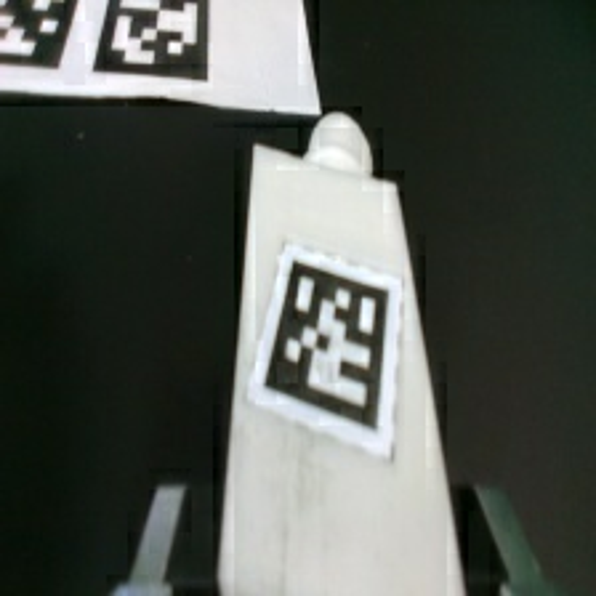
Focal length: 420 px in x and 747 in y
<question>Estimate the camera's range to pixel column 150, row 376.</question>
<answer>approximately 12.1cm</answer>
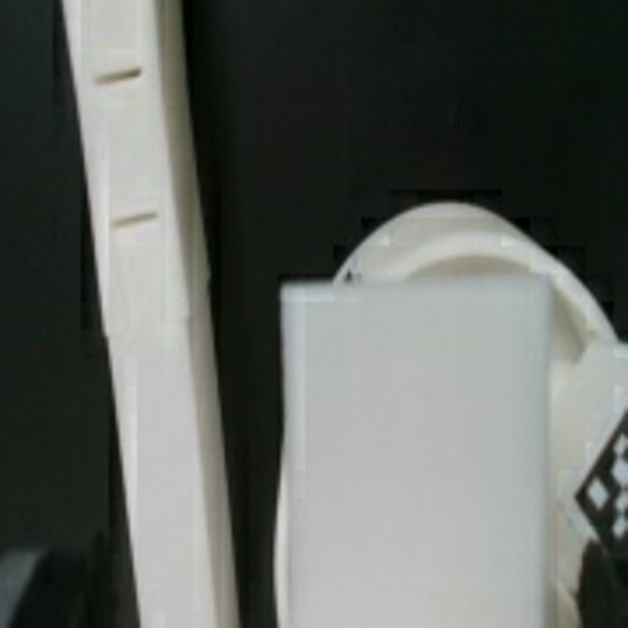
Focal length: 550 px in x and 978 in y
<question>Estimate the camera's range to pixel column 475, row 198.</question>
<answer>approximately 16.8cm</answer>
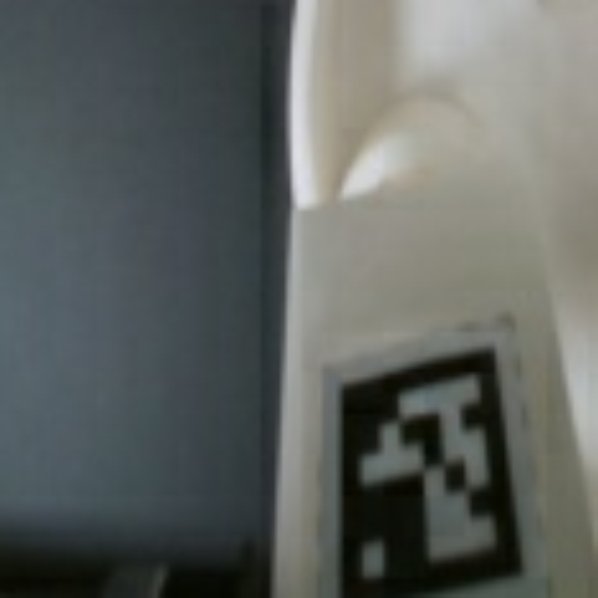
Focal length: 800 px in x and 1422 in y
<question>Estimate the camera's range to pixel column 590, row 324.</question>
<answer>approximately 15.4cm</answer>
